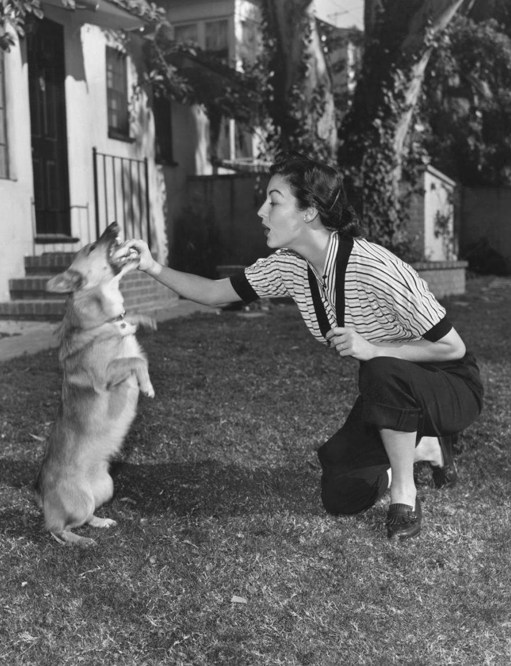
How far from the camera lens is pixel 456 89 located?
64.1 feet

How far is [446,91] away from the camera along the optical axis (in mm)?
19467

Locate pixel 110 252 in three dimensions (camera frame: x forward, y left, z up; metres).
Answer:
(3.79, 0.74, 0.41)

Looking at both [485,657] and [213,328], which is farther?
[213,328]

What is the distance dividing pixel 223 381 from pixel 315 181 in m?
3.34

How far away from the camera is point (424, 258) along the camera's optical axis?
15.1m

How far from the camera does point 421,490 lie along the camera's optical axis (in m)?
4.13

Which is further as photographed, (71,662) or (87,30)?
(87,30)

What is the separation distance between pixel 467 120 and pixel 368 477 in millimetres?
17908

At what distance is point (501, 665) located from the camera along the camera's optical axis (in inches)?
100

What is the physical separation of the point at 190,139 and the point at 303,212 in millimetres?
12400

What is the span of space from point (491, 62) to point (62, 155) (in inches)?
475

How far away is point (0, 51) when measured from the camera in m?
10.2

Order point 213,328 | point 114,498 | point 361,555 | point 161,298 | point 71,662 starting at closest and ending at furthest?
point 71,662 < point 361,555 < point 114,498 < point 213,328 < point 161,298

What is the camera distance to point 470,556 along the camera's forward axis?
3356 mm

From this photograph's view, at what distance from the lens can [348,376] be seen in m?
6.67

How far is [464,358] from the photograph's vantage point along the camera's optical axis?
3.84 m

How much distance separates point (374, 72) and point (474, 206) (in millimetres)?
7402

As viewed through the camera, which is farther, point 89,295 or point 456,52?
point 456,52

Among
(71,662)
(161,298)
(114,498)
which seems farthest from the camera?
(161,298)

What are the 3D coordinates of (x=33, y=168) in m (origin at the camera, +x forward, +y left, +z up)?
(11.25, 3.36, 2.49)

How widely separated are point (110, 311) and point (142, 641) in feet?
5.56

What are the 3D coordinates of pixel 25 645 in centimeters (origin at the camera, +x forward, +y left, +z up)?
(271, 84, -114)
